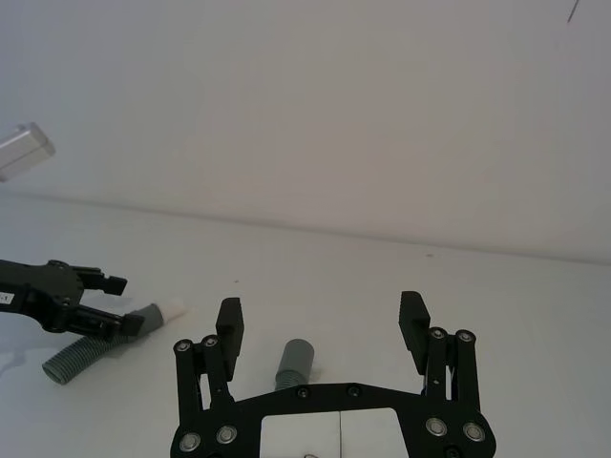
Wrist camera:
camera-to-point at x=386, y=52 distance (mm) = 470
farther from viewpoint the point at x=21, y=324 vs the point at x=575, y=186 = point at x=575, y=186
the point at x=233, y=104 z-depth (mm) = 538
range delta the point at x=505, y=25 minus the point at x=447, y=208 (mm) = -105
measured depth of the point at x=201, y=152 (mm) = 585
